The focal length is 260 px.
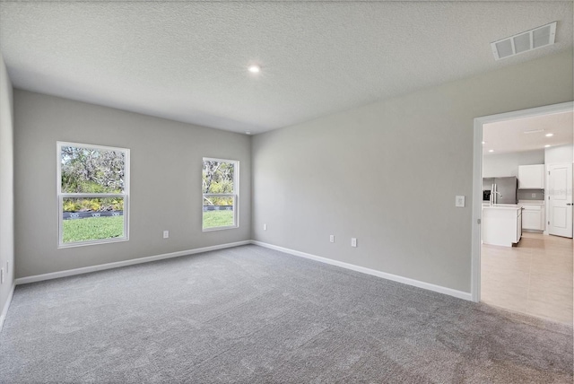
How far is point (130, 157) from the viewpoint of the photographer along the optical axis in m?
4.34

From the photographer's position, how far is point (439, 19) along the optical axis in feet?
6.61

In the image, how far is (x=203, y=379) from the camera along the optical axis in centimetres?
172

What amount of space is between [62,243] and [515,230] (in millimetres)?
8517

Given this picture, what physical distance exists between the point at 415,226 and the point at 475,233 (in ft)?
2.16

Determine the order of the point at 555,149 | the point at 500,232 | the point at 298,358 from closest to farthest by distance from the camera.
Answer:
1. the point at 298,358
2. the point at 500,232
3. the point at 555,149

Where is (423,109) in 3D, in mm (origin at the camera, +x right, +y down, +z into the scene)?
(1760, -1056, 3391)

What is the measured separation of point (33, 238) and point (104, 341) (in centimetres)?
245

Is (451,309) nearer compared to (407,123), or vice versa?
(451,309)

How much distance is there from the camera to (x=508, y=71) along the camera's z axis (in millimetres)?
2771

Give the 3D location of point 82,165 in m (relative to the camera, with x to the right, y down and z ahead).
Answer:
(-3.10, -0.40, 3.98)

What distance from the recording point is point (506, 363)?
1.91m

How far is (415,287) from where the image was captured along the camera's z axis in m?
3.39

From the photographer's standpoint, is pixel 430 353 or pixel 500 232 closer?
pixel 430 353

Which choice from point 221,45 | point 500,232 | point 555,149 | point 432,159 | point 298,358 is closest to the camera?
point 298,358

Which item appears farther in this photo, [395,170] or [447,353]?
[395,170]

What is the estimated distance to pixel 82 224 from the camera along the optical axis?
3.98 metres

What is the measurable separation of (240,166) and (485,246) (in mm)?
5879

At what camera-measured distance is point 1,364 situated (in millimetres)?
1839

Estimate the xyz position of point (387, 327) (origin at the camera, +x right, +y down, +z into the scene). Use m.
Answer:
(0.90, 1.23, 2.38)

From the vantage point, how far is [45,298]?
2.98 meters

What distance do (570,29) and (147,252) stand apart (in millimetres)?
5817

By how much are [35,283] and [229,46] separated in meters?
3.93
